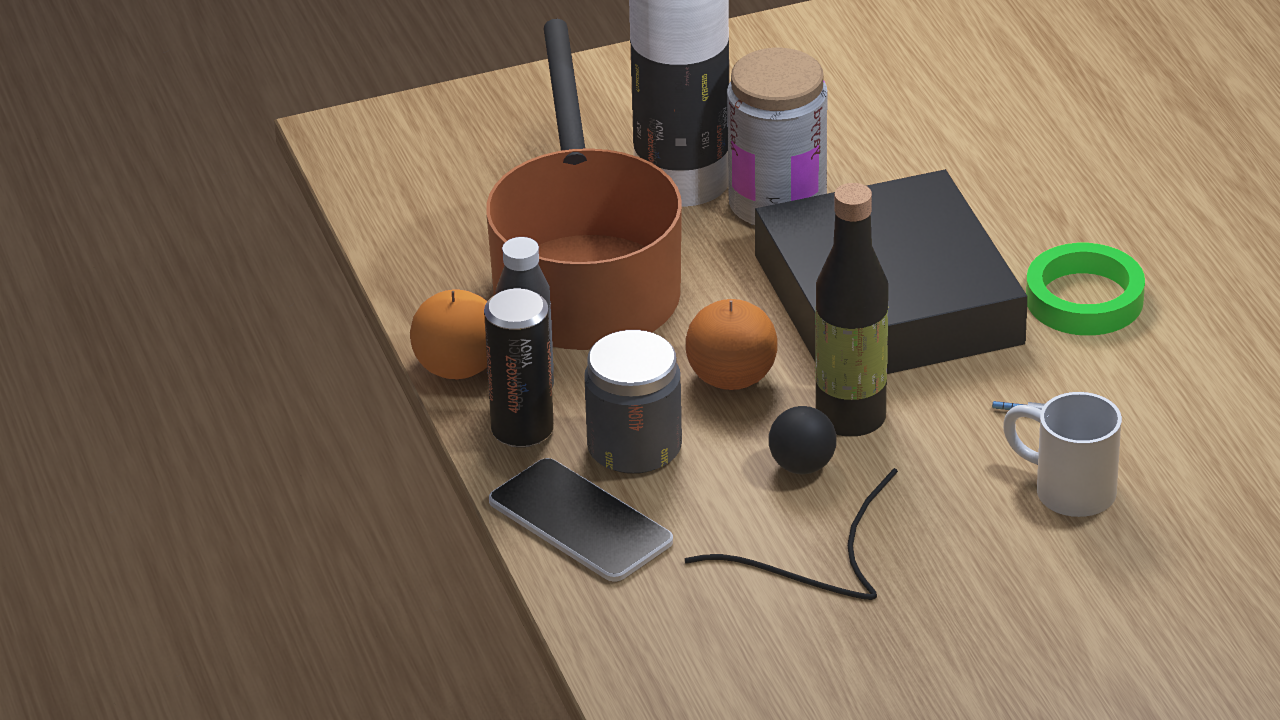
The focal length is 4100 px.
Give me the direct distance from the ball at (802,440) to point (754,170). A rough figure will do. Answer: 1 foot
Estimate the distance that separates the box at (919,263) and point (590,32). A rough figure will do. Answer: 7 feet
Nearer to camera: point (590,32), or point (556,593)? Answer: point (556,593)
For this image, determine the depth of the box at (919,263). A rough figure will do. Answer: 12 feet
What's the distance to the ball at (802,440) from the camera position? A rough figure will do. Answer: 11 feet
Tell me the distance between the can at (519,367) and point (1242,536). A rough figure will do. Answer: 2 feet
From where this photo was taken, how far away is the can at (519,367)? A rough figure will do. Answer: 11 feet
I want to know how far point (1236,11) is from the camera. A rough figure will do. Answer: 13 feet
